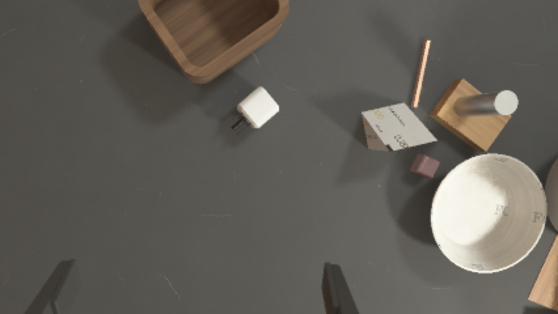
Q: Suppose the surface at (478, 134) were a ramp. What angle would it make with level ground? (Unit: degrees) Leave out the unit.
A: 1
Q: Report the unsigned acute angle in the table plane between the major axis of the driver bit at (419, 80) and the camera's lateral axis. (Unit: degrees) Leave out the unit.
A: 80
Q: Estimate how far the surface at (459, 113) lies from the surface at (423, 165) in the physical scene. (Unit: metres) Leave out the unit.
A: 0.059
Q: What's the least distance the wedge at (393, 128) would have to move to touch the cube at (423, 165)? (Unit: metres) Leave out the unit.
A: 0.016
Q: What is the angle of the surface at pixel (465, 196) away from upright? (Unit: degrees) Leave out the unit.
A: 90
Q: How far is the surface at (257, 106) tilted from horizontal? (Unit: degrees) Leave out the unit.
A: 1
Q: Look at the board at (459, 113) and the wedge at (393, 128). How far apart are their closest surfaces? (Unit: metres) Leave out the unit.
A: 0.023
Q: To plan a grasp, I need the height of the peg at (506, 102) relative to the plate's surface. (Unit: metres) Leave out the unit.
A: 0.066
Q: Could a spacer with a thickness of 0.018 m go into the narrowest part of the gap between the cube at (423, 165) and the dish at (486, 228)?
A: no
